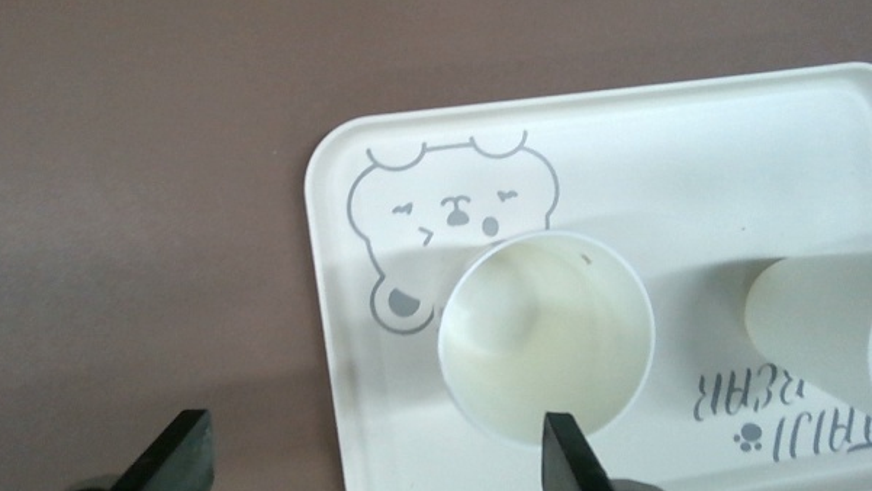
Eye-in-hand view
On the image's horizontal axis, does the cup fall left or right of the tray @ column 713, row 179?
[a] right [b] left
b
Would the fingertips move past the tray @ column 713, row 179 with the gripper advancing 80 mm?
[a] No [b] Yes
a
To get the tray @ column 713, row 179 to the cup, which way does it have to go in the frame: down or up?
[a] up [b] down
b
